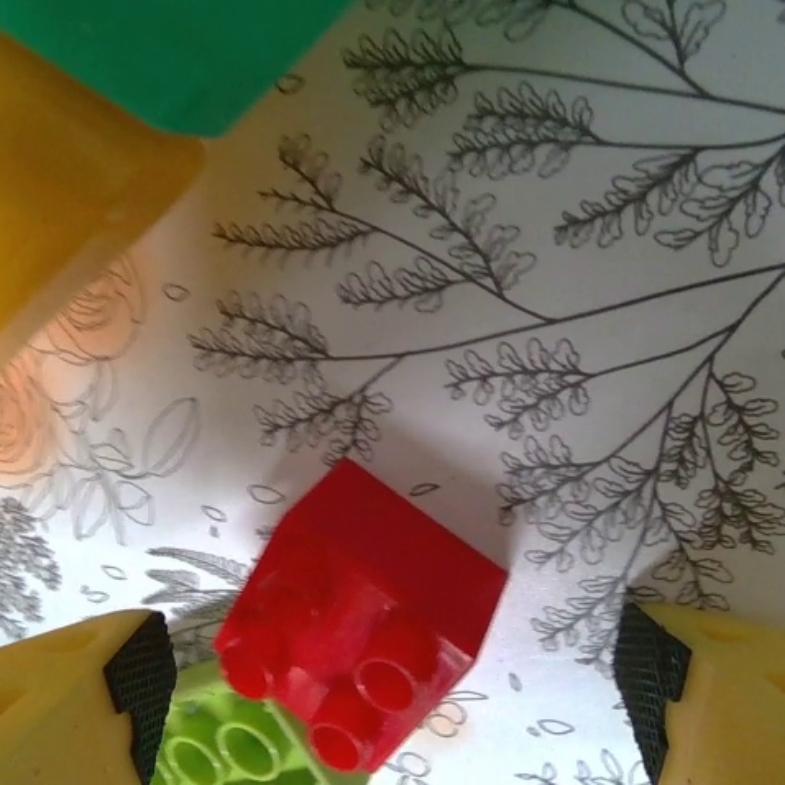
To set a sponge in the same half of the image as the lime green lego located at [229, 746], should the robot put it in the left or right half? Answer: left
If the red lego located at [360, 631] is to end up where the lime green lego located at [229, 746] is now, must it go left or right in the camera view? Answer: left
